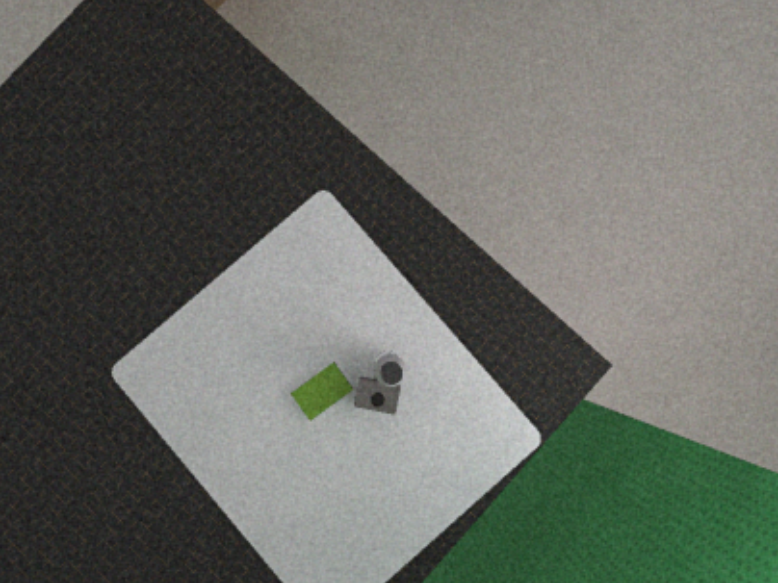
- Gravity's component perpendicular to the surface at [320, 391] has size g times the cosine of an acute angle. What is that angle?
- 6°
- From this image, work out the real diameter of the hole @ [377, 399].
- 0.02 m
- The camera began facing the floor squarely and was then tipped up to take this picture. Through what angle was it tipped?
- 3°
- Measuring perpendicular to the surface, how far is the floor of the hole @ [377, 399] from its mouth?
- 0.03 m
